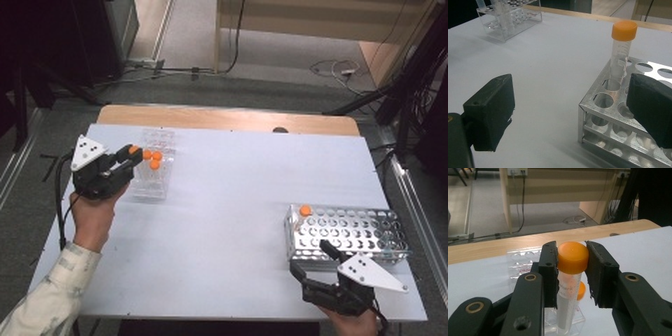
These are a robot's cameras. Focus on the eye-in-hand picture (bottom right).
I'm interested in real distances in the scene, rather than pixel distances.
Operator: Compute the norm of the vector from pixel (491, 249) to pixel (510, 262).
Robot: approx. 184 millimeters
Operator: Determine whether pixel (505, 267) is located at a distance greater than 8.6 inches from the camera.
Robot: yes
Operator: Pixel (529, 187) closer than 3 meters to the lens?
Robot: yes
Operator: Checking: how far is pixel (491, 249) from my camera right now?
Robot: approx. 403 millimeters
